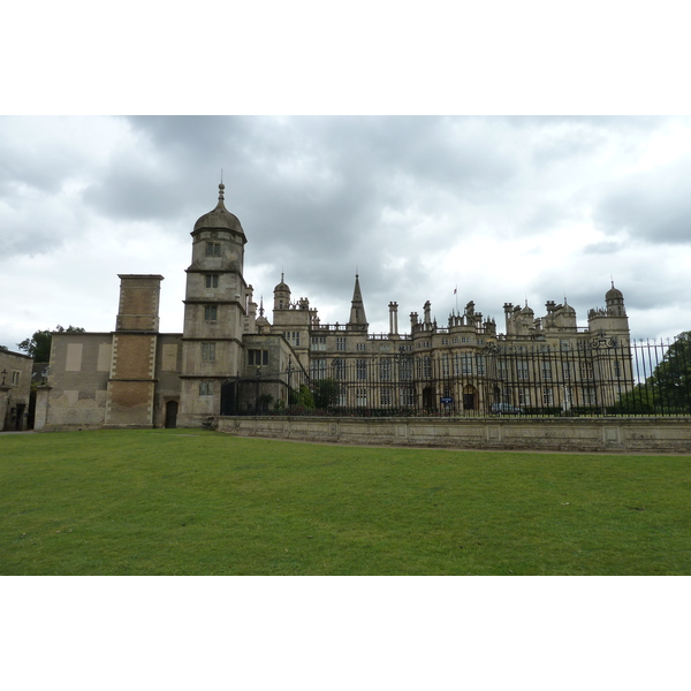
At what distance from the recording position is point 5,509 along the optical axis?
24.9 ft

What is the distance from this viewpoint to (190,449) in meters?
15.5

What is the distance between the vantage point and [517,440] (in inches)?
526

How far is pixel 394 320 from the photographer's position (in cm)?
6119

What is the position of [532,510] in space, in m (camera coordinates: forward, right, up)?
(6.92, 2.97, -2.62)

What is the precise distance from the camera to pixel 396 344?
5981 cm

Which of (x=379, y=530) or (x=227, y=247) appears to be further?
(x=227, y=247)

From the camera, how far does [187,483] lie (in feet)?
31.9

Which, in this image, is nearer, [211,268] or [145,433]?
[145,433]

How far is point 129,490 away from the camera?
355 inches

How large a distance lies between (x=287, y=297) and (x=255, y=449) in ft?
147

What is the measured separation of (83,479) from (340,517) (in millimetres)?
6944

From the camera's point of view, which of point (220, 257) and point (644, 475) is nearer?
point (644, 475)

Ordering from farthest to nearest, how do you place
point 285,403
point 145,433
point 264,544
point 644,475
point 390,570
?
point 285,403 > point 145,433 > point 644,475 > point 264,544 > point 390,570

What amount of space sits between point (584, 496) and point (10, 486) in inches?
458

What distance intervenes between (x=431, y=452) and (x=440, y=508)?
6.12m

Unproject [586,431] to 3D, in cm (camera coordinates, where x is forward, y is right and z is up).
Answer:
(1278, 706, -251)

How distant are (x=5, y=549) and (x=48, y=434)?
2413 cm

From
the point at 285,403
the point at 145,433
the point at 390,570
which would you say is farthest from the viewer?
the point at 285,403

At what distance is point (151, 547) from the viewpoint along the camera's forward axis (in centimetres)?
554

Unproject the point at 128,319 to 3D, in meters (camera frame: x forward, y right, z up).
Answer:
(31.77, -15.79, 1.88)

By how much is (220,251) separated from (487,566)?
29.5 m

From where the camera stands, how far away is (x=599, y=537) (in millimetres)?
5668
